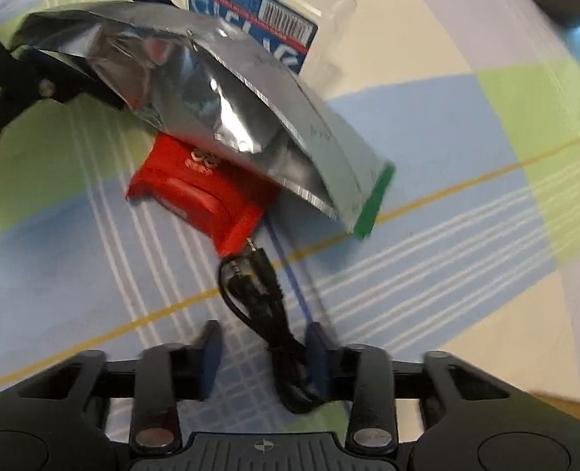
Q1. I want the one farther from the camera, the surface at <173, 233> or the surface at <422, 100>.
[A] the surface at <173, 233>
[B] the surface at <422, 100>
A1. B

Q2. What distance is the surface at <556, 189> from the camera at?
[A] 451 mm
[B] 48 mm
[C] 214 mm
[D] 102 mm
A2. C

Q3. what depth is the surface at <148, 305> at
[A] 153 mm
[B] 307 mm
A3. A

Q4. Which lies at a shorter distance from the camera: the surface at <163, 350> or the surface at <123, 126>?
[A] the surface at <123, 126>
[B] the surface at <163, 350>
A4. B

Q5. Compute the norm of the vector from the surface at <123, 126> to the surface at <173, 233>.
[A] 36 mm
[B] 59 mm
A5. B

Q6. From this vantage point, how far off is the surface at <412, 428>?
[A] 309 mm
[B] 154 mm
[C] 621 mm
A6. B

